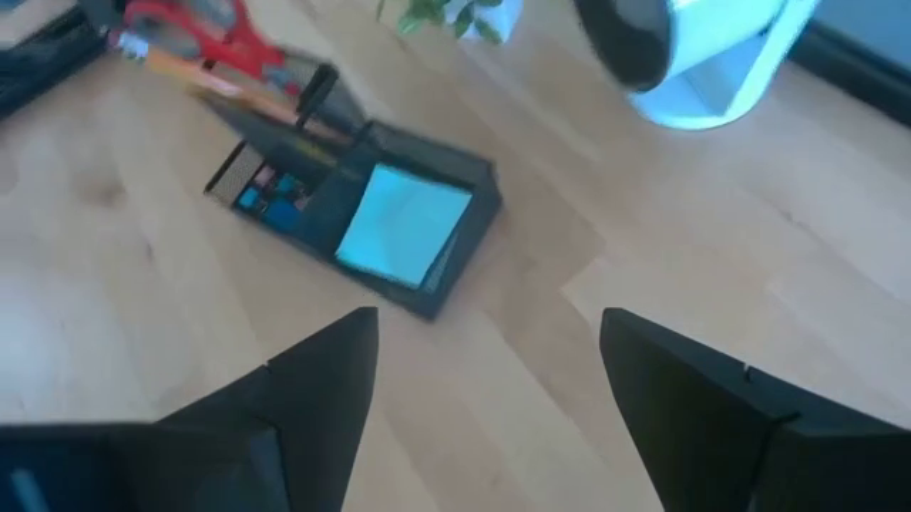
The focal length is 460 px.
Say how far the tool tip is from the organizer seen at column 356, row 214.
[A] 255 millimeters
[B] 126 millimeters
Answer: A
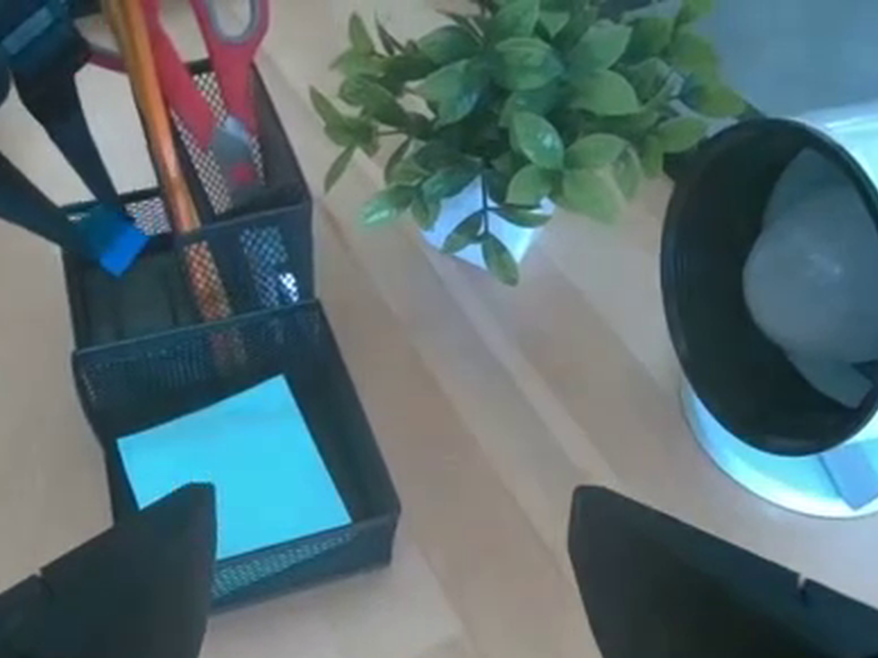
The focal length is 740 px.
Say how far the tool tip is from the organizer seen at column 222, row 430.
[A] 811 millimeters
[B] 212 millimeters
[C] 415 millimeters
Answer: B
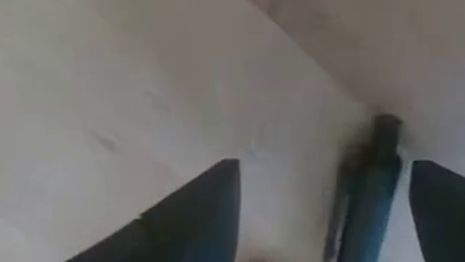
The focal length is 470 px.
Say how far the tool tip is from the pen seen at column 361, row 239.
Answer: 15 millimeters
